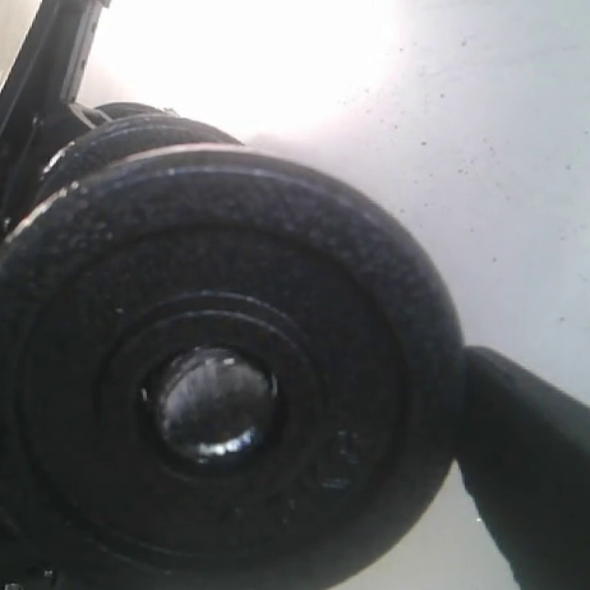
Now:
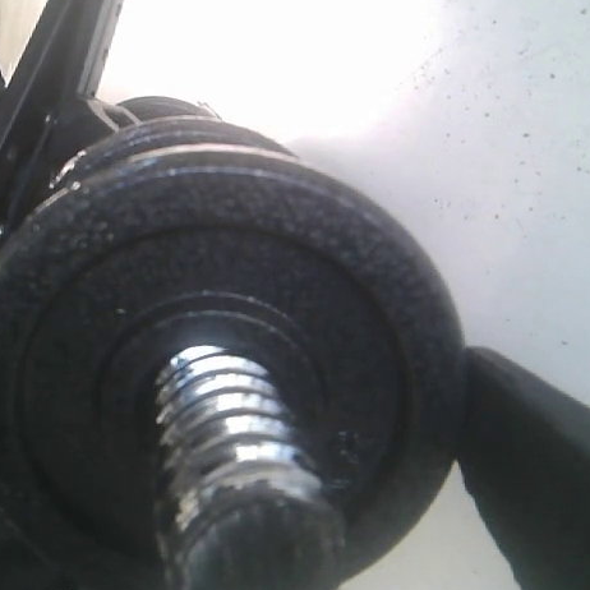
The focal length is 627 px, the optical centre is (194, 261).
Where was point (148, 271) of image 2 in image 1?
moved
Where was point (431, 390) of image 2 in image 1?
moved
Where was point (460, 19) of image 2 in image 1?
[385, 37]
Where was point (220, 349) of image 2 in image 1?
moved
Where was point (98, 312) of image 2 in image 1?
moved
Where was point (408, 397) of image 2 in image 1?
moved
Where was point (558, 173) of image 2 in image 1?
[452, 165]
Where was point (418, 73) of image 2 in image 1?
[353, 83]
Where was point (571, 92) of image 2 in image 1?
[463, 99]
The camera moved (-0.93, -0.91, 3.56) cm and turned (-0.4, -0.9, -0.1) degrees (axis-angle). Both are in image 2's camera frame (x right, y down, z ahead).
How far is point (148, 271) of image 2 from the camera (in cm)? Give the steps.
Same point in image 1: it moved, so can't triangulate
Depth ≈ 8.6 cm
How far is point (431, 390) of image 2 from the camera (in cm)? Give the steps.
Same point in image 1: it moved, so can't triangulate
Depth ≈ 9.3 cm
